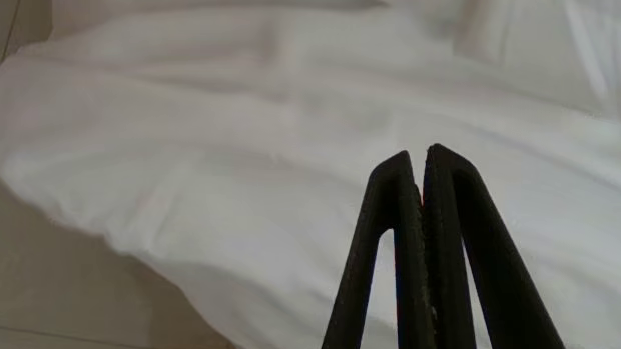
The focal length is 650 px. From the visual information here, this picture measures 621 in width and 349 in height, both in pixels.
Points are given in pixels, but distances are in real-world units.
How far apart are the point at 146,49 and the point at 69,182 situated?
54 mm

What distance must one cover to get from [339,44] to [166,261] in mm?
100

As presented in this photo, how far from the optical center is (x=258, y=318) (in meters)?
0.304

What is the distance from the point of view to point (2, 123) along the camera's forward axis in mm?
248

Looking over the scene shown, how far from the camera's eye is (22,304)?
0.710 metres

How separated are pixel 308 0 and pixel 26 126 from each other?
4.33 inches

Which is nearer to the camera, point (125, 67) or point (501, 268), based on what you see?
point (501, 268)

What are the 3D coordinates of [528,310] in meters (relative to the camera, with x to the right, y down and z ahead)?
(0.031, 0.019, 0.089)

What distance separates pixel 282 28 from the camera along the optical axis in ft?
0.727

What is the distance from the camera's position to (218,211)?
235 mm

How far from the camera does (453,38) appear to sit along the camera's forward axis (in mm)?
222

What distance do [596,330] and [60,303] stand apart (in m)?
0.596

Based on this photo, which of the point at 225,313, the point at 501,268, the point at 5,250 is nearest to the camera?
the point at 501,268

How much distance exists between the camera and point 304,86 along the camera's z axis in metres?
0.225

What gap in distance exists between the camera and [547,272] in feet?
0.852

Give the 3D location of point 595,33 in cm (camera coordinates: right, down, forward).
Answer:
(9.0, -4.4, 20.1)

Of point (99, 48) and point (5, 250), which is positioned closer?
point (99, 48)

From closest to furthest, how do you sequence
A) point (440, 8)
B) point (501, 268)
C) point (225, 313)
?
point (501, 268) → point (440, 8) → point (225, 313)

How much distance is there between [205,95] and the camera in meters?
0.225

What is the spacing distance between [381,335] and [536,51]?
141mm

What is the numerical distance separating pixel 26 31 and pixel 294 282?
607mm

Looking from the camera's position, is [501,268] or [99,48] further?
[99,48]

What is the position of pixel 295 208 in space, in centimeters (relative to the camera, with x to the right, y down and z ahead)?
(-0.5, 1.2, 23.7)
